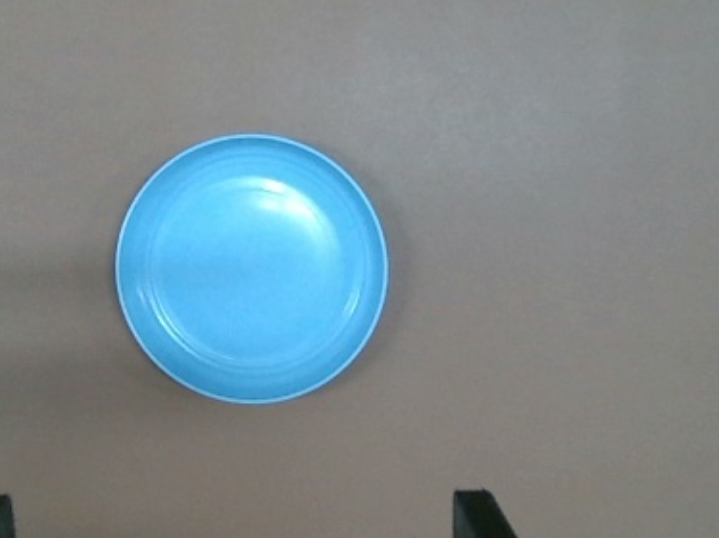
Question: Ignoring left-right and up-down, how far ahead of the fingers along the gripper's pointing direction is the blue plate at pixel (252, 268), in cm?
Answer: 39.5 centimeters.

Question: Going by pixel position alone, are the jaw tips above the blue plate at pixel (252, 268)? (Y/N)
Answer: N.

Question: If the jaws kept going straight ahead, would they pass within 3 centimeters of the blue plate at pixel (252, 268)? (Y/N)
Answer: Y.

